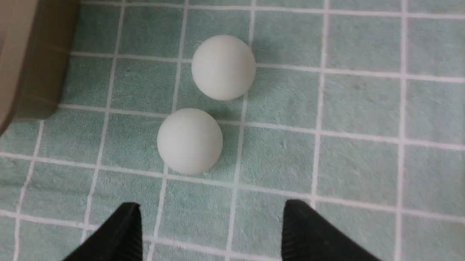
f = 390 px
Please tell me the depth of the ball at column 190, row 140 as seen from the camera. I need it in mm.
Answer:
I'd say 229mm.
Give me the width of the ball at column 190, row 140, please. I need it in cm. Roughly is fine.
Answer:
Probably around 4cm.
